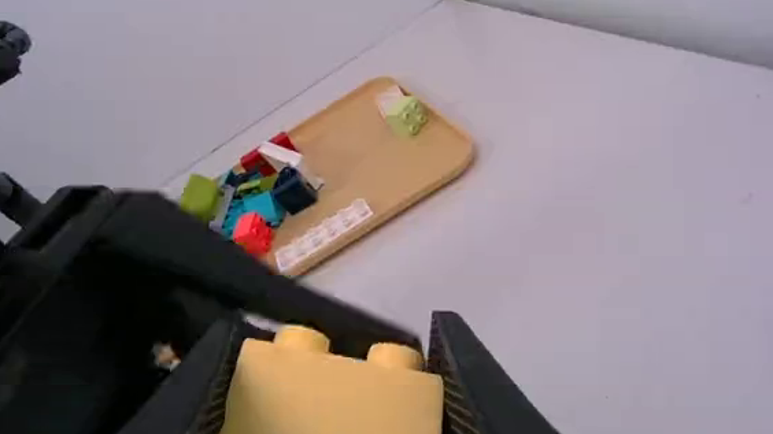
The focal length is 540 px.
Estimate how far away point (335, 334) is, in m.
0.118
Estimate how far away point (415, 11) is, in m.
0.831
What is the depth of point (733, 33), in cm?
42.8
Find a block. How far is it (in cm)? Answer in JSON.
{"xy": [199, 199], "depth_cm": 56.8}
